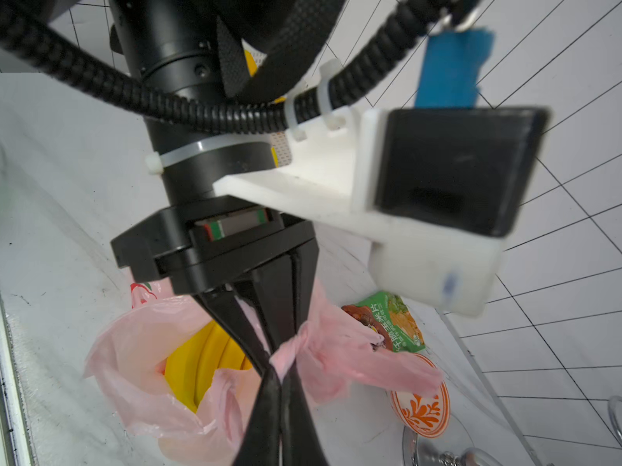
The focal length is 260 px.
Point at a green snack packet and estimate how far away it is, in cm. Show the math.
Pixel: (381, 311)
Edges: (366, 298), (423, 349)
Span in the image = sqrt((423 - 366)**2 + (349 - 298)**2) = 76 px
Actual span ~ 14.5 cm
Distance from the camera = focal length * actual span / span in the image = 260 * 14.5 / 76 = 49.6 cm
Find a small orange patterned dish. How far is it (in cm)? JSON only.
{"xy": [422, 413], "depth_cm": 45.2}
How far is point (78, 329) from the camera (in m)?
0.350
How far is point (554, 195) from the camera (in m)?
0.429
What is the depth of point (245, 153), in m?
0.109
